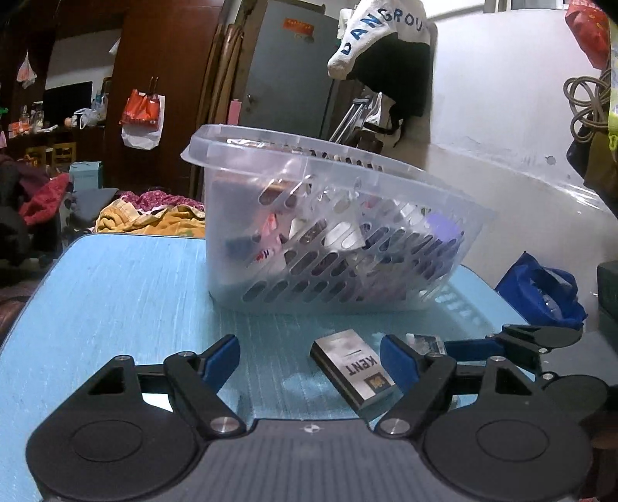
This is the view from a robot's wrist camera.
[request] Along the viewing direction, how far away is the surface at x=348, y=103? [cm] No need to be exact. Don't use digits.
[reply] two hundred three centimetres
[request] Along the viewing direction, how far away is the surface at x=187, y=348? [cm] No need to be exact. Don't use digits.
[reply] eighteen centimetres
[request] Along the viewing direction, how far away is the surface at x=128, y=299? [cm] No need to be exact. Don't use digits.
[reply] twenty centimetres
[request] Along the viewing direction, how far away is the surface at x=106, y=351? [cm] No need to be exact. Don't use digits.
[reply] fifteen centimetres
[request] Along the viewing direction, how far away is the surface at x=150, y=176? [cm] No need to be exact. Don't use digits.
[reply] one hundred eighty-six centimetres
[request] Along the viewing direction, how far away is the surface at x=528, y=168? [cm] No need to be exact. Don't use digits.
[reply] sixty-three centimetres
